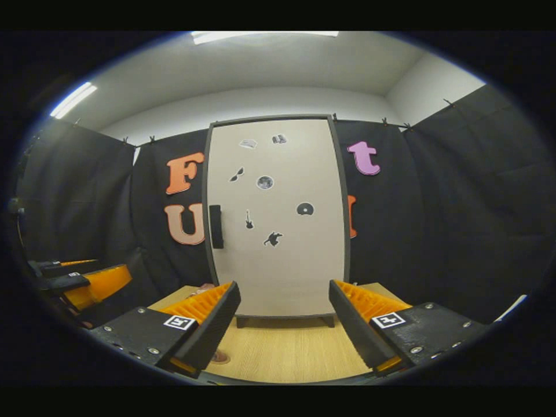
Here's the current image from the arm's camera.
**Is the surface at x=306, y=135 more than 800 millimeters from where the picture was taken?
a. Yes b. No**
b

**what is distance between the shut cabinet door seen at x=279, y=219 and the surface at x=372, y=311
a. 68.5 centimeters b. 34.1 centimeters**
b

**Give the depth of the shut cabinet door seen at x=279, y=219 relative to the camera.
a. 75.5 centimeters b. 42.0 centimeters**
b

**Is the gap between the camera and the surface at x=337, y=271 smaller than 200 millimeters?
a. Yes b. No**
b

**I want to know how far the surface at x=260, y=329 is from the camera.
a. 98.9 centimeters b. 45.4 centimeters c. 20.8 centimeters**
b

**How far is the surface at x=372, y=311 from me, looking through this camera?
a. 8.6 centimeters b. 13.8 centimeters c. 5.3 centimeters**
a

